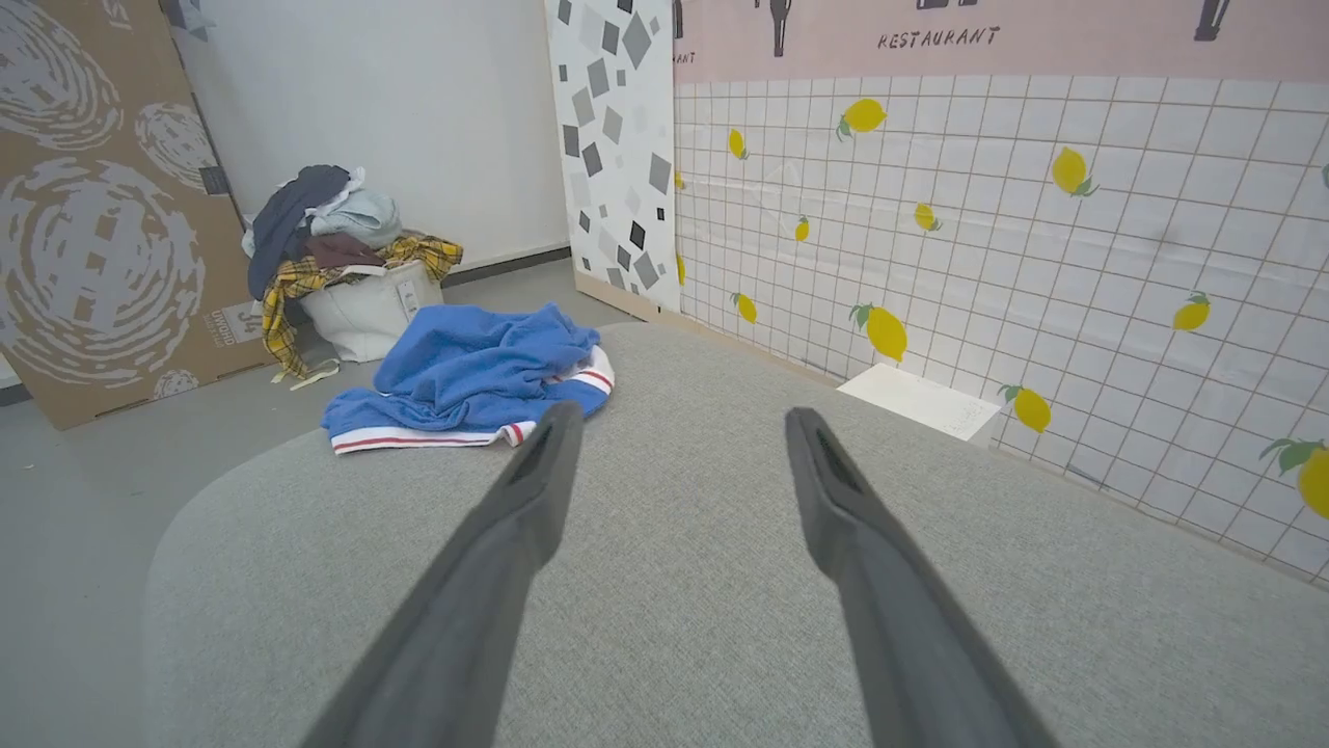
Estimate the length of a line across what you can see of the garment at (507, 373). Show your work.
Real size ≈ 21.3 cm
Endpoints: (372, 380), (610, 368)
Apparent size = √((610 − 372)² + (380 − 368)²) = 238 px
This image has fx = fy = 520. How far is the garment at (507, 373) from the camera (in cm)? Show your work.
Distance from the camera = focal length × real size / apparent size = 520 × 21.3 / 238 = 46.5 cm
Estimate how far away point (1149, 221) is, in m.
0.614
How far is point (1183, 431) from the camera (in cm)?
65.3
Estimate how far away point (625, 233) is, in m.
1.442
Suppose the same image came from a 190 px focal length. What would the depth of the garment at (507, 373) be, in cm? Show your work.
Distance from the camera = focal length × real size / apparent size = 190 × 21.3 / 238 = 17.0 cm
